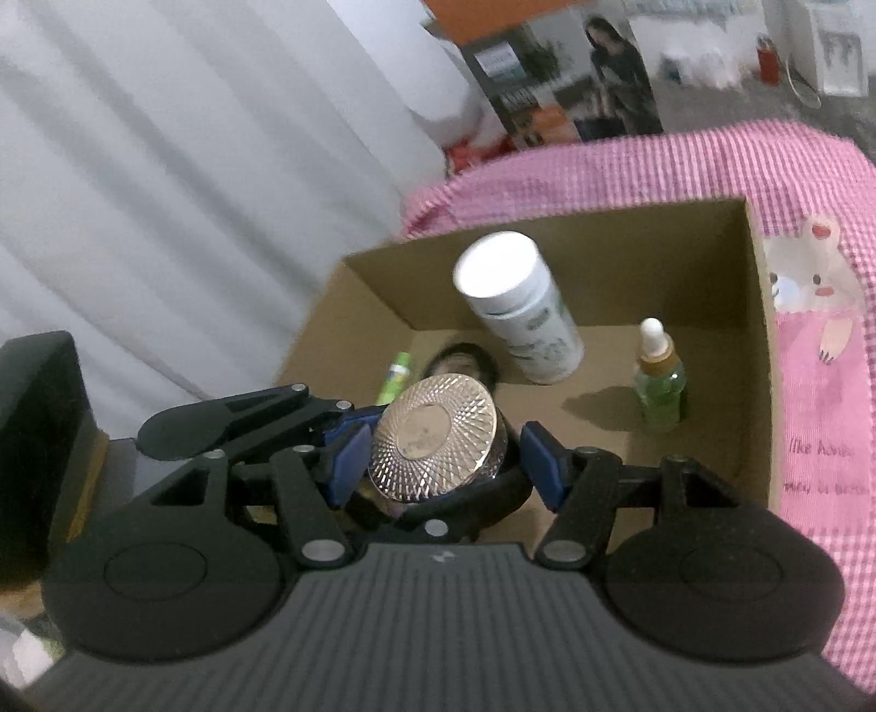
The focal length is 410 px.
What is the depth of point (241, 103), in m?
1.002
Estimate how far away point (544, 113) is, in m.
0.972
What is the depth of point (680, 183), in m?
0.326
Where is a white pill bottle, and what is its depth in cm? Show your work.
Location: (503, 277)
Endpoints: (492, 331), (555, 284)
Span in pixels = √((555 − 492)² + (331 − 284)²) = 79 px
Physical span ≈ 5.0 cm
Distance = focal length × physical span ÷ span in pixels = 410 × 5.0 ÷ 79 = 25.9 cm
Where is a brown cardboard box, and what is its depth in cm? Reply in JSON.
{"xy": [689, 263], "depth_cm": 21.4}
